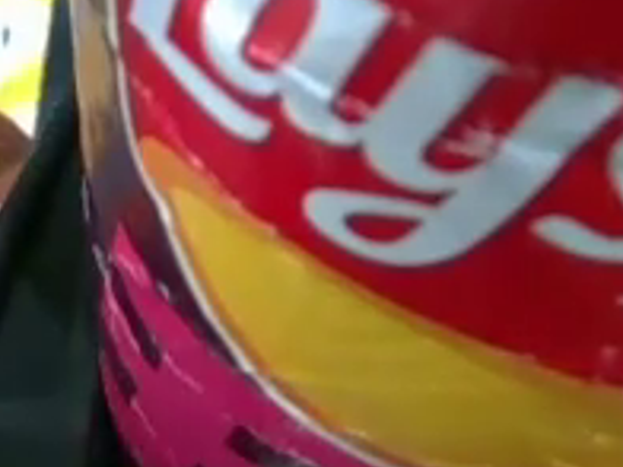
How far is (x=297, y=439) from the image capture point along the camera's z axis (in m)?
0.07

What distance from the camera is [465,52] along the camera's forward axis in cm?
4.6

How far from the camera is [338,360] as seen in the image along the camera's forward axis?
0.202ft

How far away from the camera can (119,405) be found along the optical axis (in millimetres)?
81

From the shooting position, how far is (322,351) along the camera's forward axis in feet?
0.20

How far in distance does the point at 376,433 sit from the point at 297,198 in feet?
0.06

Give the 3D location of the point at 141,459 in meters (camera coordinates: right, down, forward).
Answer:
(-0.013, 0.017, 0.081)

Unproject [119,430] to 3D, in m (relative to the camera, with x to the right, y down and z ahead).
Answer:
(-0.015, 0.015, 0.084)

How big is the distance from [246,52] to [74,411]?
4.3cm

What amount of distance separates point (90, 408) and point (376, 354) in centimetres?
3.2

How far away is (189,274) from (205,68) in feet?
0.05

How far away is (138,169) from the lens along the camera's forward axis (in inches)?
2.39

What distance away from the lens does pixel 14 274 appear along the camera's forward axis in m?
0.09

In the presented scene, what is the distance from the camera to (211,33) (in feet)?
0.17

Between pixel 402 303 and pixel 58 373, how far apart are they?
3.8 cm

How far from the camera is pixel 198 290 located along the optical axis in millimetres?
63

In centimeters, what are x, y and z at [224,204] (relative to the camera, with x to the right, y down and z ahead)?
(-0.5, -0.2, 5.7)
